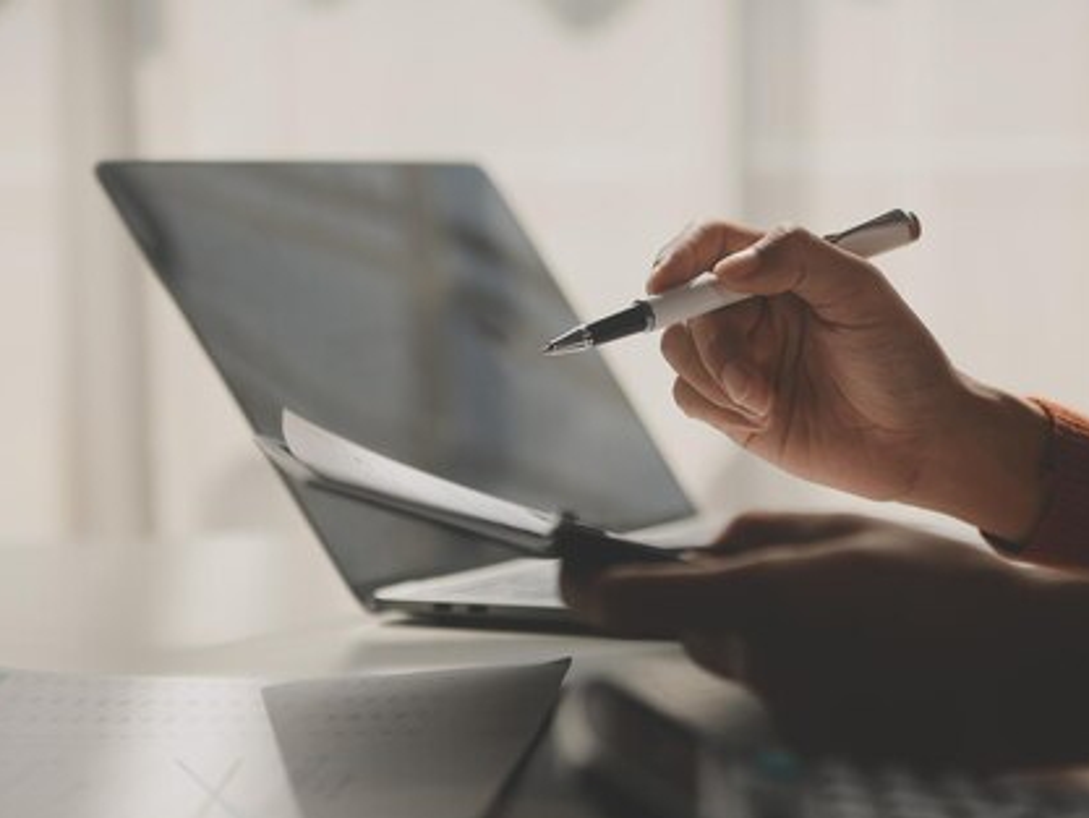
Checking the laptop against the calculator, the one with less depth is the calculator.
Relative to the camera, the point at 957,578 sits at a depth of 669 mm.
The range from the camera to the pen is 951 mm.
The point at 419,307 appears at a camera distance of 1085 mm.
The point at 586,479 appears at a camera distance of 1107 mm.
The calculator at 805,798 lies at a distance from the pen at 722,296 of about 374 mm.
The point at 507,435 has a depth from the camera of 1082 mm.
